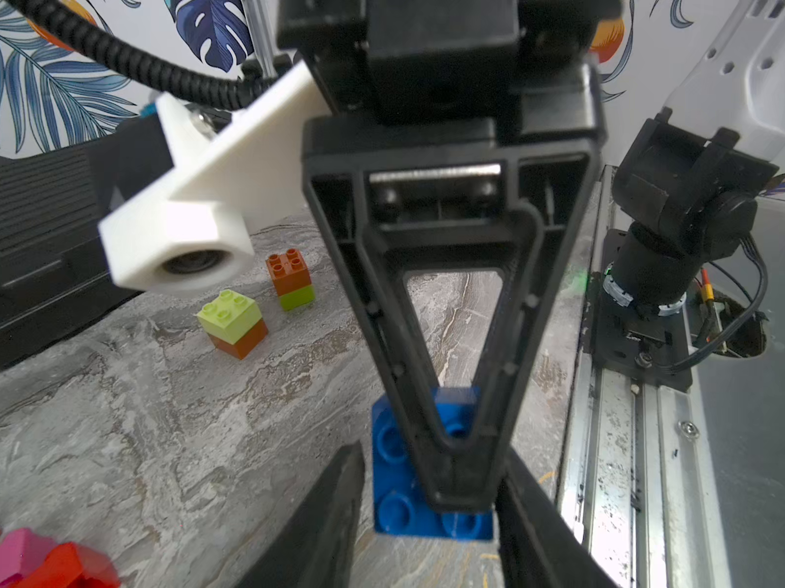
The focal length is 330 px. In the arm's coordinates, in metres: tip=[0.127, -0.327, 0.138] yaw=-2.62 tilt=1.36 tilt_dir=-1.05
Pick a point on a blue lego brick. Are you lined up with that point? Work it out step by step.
Blue lego brick: at (401, 488)
Going straight down, the gripper lands at: (423, 578)
Offset right in the picture ≈ -0.007 m
Offset up in the picture ≈ -0.008 m, ignoring height (the point only appears above the landing spot because of the viewpoint)
Picture right, in the arm's axes = (cos(yaw), sin(yaw)) = (cos(-2.62), sin(-2.62)) = (-0.867, -0.498)
Picture up, in the arm's axes = (-sin(yaw), cos(yaw)) = (0.498, -0.867)
Move = offset right × picture right + offset up × picture up = -0.007 × (-0.867, -0.498) + (-0.008) × (0.498, -0.867) = (0.002, 0.010) m
New position = tip + move = (0.127, -0.327) + (0.002, 0.010) = (0.129, -0.317) m
Distance to move = √(0.002² + 0.010²) = 0.010 m
Lined up (within 0.02 m)? 0.010 < 0.02, so yes
